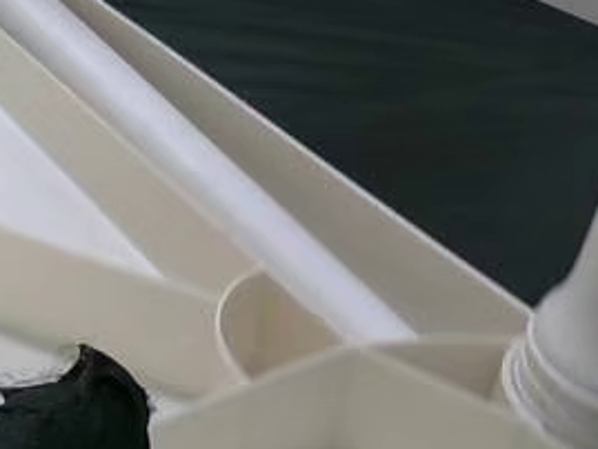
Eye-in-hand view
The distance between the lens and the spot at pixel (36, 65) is 327 millimeters.
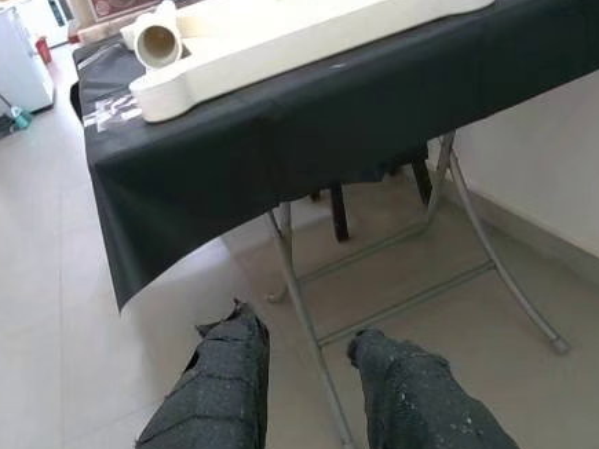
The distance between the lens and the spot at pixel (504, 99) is 593 millimeters.
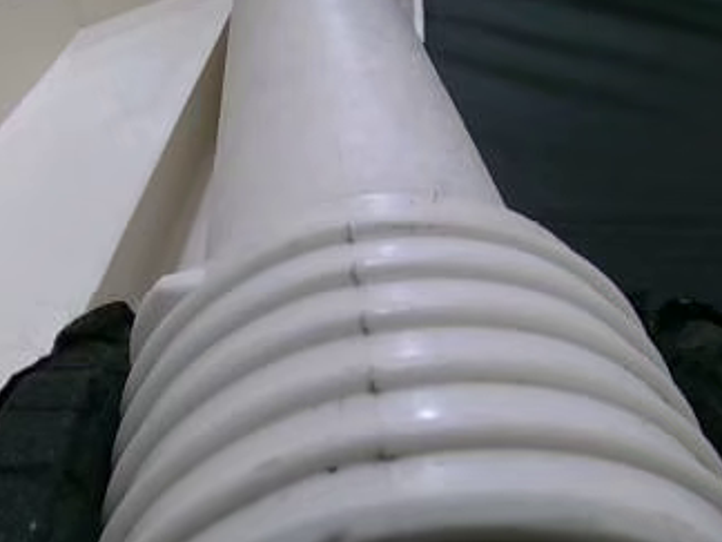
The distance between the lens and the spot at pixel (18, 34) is 259 millimeters.
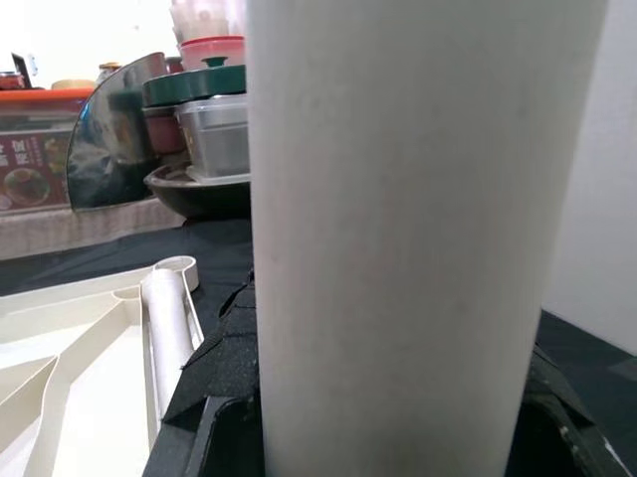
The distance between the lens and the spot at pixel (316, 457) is 56 millimeters.
